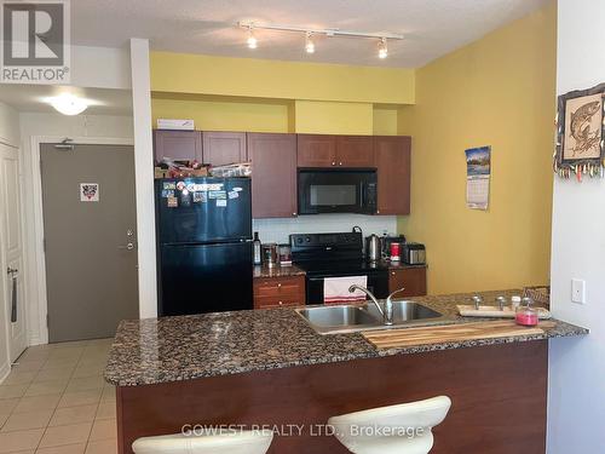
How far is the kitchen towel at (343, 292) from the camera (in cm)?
398.0
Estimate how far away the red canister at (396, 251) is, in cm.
442.6
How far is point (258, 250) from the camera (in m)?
4.289
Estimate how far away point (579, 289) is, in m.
2.227
